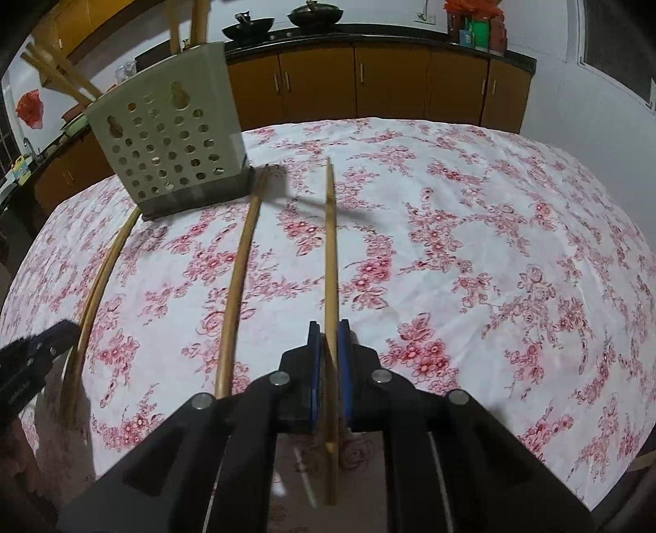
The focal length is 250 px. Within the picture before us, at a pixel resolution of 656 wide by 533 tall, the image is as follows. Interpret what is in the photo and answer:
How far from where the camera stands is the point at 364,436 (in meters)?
0.10

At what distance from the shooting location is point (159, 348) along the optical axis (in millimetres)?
132

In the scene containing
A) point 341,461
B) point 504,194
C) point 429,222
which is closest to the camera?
point 341,461

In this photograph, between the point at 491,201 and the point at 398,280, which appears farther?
the point at 491,201

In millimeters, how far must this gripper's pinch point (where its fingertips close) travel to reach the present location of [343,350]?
34

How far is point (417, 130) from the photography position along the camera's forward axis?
0.30 meters

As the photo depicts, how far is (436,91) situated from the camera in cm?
106.6

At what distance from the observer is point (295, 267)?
16.4 cm

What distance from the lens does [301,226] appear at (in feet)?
0.62

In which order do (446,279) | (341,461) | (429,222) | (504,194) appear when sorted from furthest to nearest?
(504,194) > (429,222) > (446,279) > (341,461)

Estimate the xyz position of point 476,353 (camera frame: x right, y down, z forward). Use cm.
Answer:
(8.3, 4.8, 11.6)

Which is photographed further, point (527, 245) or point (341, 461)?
point (527, 245)

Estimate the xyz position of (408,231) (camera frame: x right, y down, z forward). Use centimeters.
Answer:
(6.0, -2.7, 17.7)

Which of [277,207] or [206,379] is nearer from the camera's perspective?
[206,379]

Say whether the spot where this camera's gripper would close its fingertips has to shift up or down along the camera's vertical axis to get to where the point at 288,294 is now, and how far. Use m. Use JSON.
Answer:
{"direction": "up", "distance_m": 0.020}

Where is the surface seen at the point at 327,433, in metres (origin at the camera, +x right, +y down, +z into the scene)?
(0.001, 0.079, 0.102)

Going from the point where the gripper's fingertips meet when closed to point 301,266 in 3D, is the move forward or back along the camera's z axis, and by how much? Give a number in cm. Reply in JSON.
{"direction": "forward", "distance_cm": 3.5}

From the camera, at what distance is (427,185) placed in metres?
0.21

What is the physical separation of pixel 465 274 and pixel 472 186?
0.12m

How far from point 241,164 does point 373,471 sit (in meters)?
0.25

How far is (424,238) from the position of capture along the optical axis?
172mm

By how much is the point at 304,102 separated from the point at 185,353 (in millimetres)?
1384

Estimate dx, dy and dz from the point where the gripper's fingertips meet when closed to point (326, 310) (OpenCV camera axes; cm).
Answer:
(-0.1, -1.2, 1.3)

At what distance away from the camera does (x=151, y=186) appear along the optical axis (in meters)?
0.19

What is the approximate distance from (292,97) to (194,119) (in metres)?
1.25

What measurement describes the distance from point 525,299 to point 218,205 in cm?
26.4

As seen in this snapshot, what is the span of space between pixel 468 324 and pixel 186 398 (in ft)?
0.55
